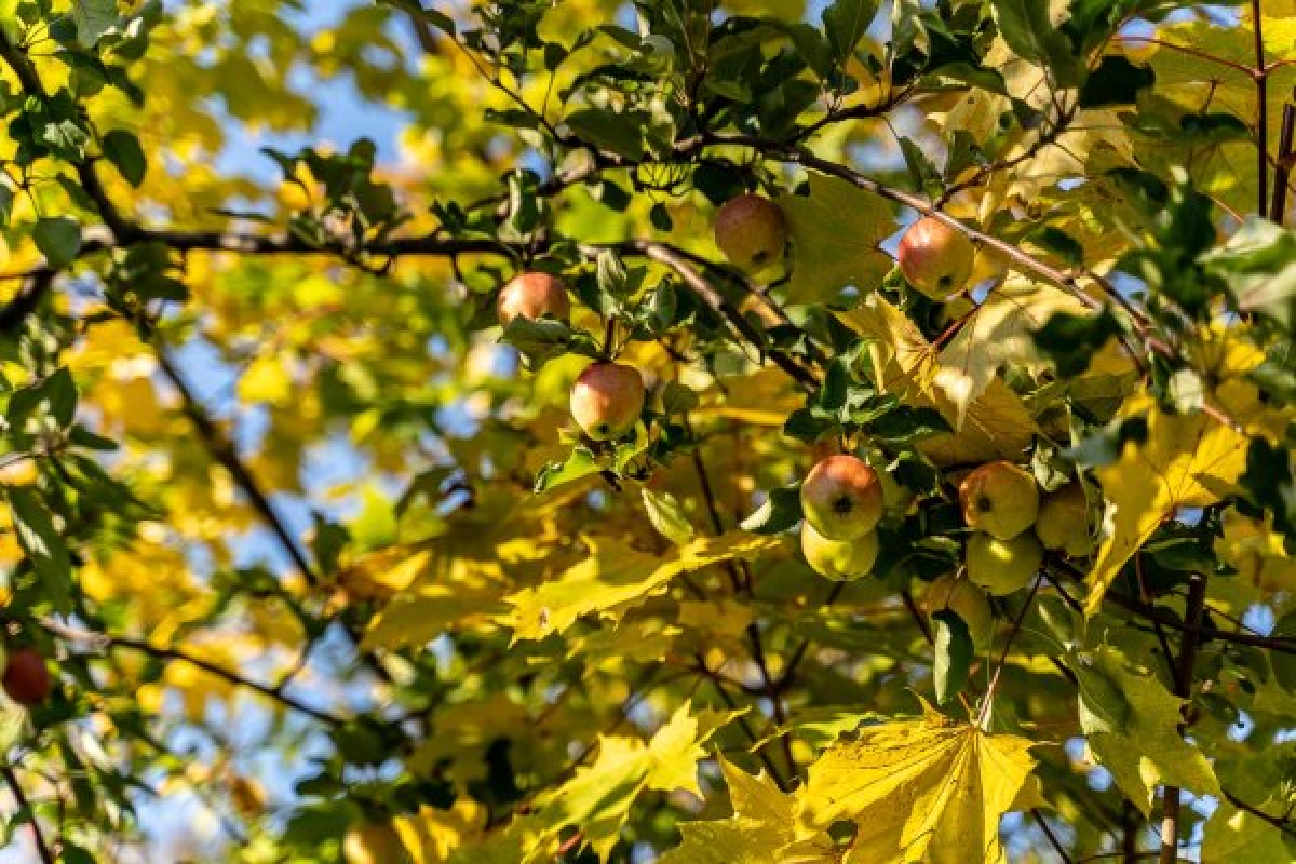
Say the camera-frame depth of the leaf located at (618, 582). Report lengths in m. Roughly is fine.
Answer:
Around 1.7 m.
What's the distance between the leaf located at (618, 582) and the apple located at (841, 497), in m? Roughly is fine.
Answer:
Around 0.3 m.
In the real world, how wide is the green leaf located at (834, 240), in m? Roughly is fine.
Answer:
Around 0.1 m.
